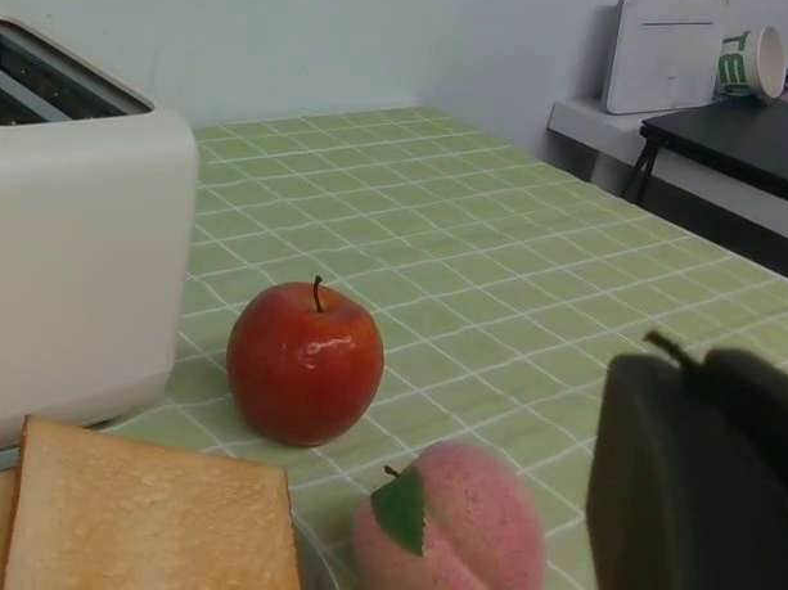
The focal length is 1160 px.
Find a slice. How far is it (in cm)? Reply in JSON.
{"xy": [143, 517], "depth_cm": 44.8}
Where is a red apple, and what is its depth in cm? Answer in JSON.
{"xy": [304, 343], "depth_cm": 56.7}
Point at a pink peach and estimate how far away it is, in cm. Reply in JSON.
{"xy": [446, 527], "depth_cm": 45.9}
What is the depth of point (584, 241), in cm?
97.3
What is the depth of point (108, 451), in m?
0.475
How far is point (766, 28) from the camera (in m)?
1.576
